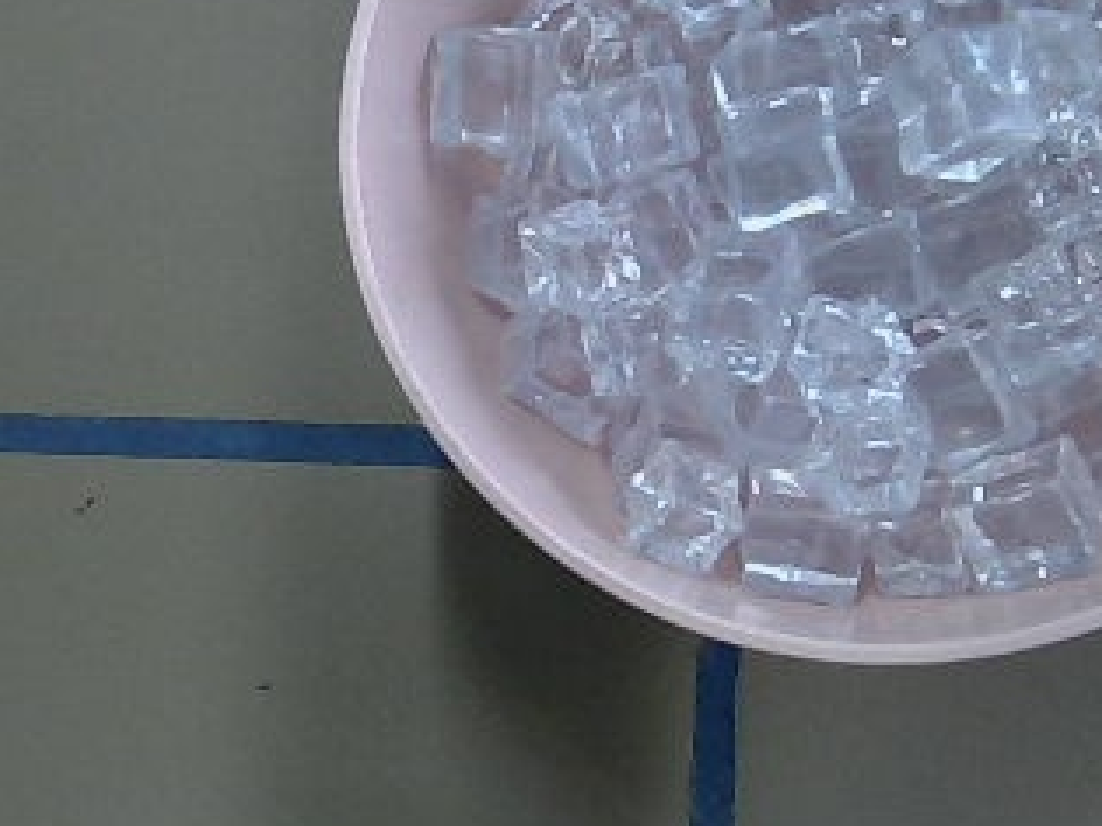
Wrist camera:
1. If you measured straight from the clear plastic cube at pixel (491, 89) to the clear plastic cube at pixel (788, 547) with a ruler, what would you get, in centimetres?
Roughly 11.5 cm.
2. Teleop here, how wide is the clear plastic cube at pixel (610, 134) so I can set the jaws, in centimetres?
About 2.1 cm.
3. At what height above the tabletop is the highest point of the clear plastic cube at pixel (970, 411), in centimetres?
Its top is 6.1 cm up.
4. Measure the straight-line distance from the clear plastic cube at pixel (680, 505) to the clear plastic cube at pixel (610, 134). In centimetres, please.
Close to 8.0 cm.
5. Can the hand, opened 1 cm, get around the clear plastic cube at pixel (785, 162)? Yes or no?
no
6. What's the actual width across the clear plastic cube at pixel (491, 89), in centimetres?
The clear plastic cube at pixel (491, 89): about 2.5 cm.
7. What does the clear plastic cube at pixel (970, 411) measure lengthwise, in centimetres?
I'd guess 2.5 cm.
